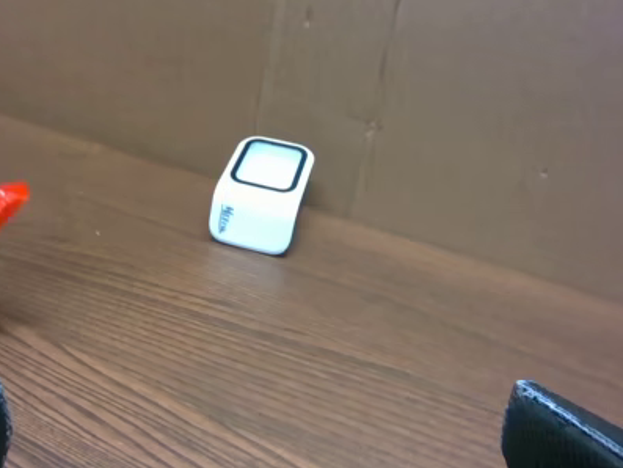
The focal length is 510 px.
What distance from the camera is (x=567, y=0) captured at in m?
0.507

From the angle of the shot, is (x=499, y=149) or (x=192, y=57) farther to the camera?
(x=192, y=57)

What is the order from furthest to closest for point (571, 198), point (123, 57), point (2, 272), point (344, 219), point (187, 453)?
point (123, 57) → point (344, 219) → point (571, 198) → point (2, 272) → point (187, 453)

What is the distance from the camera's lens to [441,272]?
572mm

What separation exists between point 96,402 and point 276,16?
18.78 inches

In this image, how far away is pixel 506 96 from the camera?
555mm

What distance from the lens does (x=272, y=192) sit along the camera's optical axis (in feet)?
1.711

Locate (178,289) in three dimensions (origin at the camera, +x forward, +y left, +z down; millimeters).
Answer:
(445, 119, 50)

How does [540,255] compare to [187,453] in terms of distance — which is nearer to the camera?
[187,453]

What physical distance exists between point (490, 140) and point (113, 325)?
0.432m

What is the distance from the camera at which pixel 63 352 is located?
0.348 metres

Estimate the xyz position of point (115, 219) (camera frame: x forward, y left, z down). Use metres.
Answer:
(0.537, 0.215, -0.016)

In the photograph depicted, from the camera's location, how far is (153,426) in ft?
1.015

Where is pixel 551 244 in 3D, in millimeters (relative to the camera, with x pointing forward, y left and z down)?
(593, -262, 11)

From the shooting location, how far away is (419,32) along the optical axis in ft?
1.831

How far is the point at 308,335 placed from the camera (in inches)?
16.74

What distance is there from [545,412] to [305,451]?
0.259 metres

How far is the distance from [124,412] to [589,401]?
0.351 m

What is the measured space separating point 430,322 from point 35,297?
34.4 cm

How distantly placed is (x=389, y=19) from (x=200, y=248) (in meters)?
0.324

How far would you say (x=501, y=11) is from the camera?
527 millimetres

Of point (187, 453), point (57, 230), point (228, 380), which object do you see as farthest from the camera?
point (57, 230)

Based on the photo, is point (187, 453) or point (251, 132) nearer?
point (187, 453)
